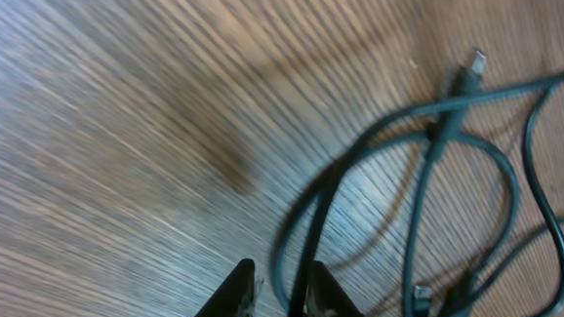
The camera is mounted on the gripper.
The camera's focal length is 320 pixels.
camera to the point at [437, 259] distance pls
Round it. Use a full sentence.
From the lens, the point at [437, 259] is about 16 cm away.
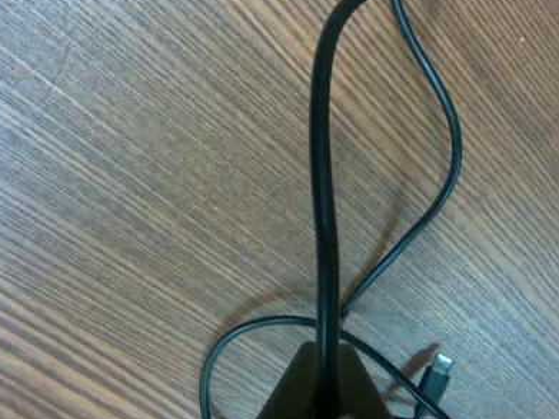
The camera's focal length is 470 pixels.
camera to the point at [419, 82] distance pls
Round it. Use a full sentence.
From the lens, the point at [419, 82] is about 16 cm away.
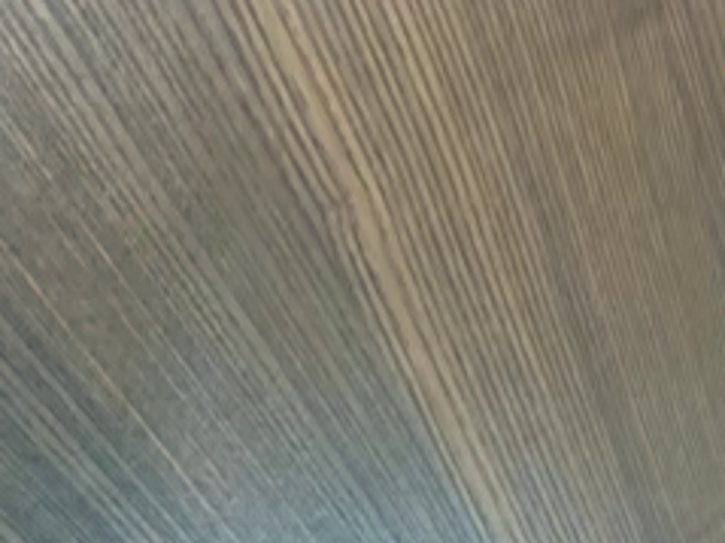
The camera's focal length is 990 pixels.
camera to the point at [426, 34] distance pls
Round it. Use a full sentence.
From the lens, the point at [426, 34] is about 22 cm away.
